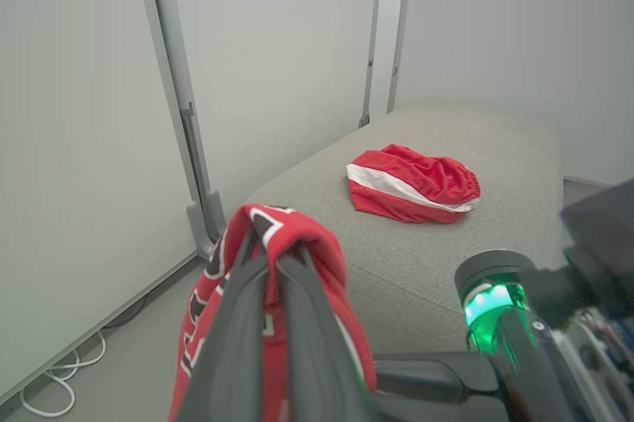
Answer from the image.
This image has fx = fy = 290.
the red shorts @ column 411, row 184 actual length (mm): 226
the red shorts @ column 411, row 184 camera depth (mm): 465
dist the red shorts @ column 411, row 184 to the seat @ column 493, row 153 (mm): 367
